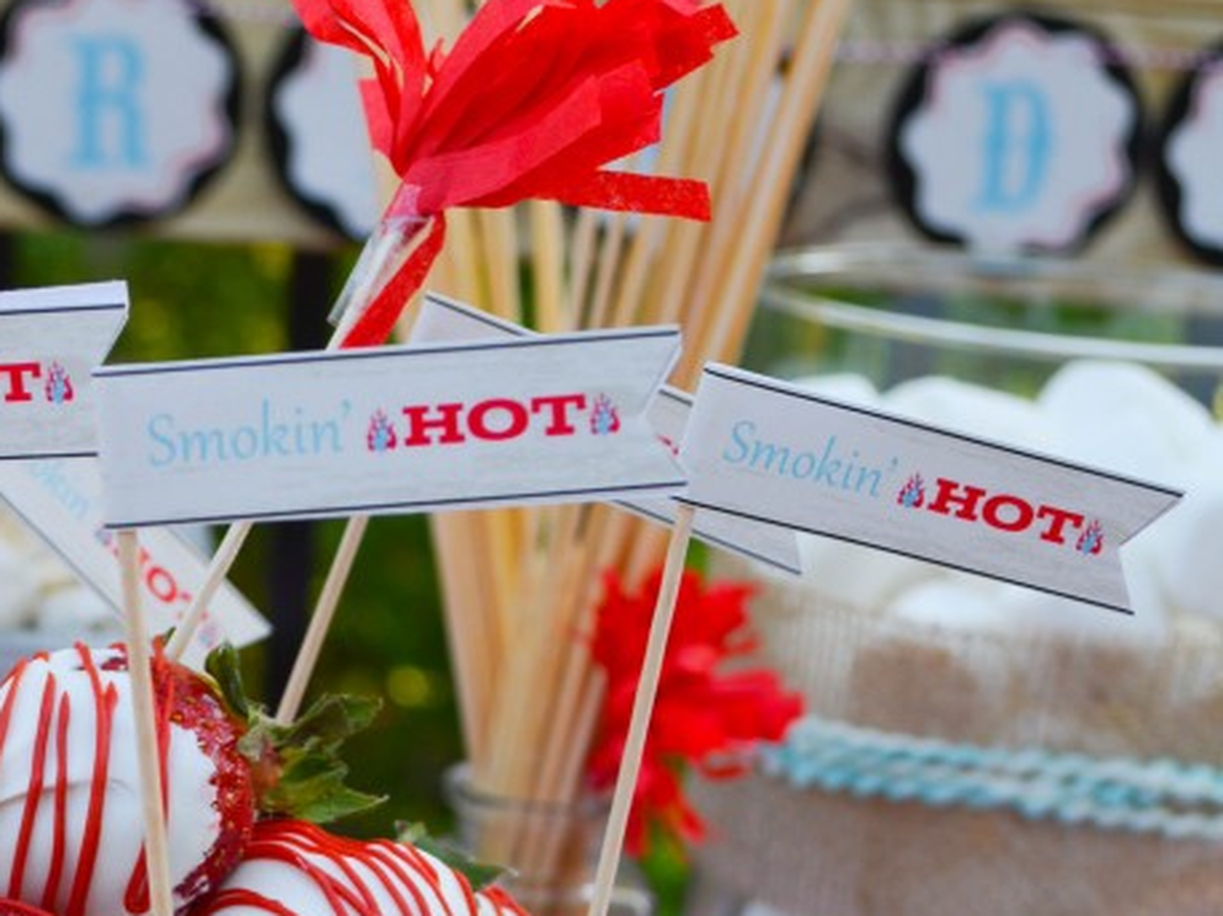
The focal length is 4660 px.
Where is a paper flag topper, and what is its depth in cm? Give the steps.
Pixel: (383, 428)
Edge pixels: (105, 449), (644, 412)
Size in the image = sqrt((644 - 105)**2 + (449 - 412)**2) = 540 px
Actual size ~ 8.0 cm
Distance from the camera = focal length * actual size / size in the image = 4660 * 8.0 / 540 = 69.0 cm
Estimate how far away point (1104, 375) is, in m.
1.102
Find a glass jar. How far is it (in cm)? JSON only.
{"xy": [554, 863], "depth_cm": 113.3}
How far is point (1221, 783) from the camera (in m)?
1.081
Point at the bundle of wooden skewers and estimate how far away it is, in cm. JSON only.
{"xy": [607, 273], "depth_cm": 108.8}
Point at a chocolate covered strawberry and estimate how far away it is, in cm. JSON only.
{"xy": [86, 799], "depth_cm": 74.0}
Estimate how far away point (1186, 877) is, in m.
1.093
